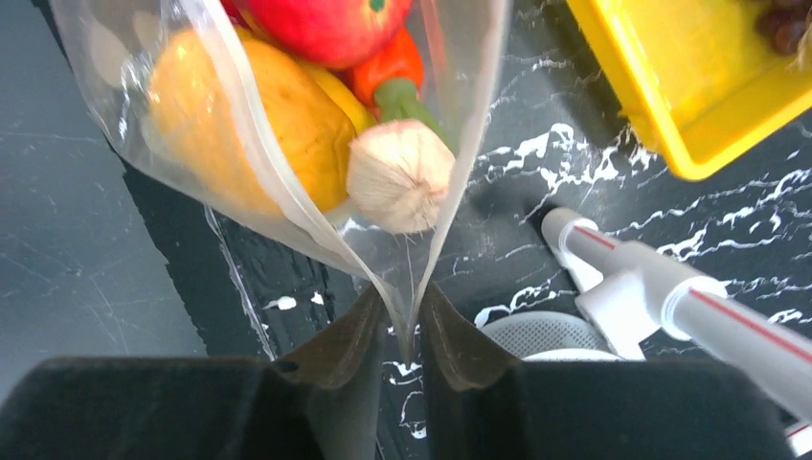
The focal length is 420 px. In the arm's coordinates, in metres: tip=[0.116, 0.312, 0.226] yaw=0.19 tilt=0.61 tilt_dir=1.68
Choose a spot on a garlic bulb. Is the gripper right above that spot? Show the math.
Garlic bulb: pixel (401, 158)
Going straight down, the gripper lands at: (385, 192)
Gap right in the picture ~ 0.001 m
Gap up in the picture ~ 0.045 m
Picture right, in the arm's axes = (cos(yaw), sin(yaw)) = (cos(0.19), sin(0.19)) = (0.982, 0.189)
Picture up, in the arm's axes = (-sin(yaw), cos(yaw)) = (-0.189, 0.982)
Move = gap right * picture right + gap up * picture up = 0.001 * (0.982, 0.189) + 0.045 * (-0.189, 0.982) = (-0.008, 0.044) m
Goal = tip + move = (0.116, 0.312) + (-0.008, 0.044) = (0.108, 0.356) m
Length of the move = sqrt((-0.008)**2 + 0.044**2) = 0.045 m
Lined up (within 0.02 m)? 0.045 >= 0.02, so no
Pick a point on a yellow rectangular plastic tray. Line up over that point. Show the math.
Yellow rectangular plastic tray: pixel (709, 91)
Going straight down, the gripper lands at: (385, 192)
Gap right in the picture ~ 0.272 m
Gap up in the picture ~ 0.083 m
Picture right, in the arm's axes = (cos(yaw), sin(yaw)) = (cos(0.19), sin(0.19)) = (0.982, 0.189)
Picture up, in the arm's axes = (-sin(yaw), cos(yaw)) = (-0.189, 0.982)
Move = gap right * picture right + gap up * picture up = 0.272 * (0.982, 0.189) + 0.083 * (-0.189, 0.982) = (0.251, 0.133) m
Goal = tip + move = (0.116, 0.312) + (0.251, 0.133) = (0.367, 0.445) m
Length of the move = sqrt(0.251**2 + 0.133**2) = 0.284 m
Lined up already (within 0.02 m)? 0.284 >= 0.02, so no
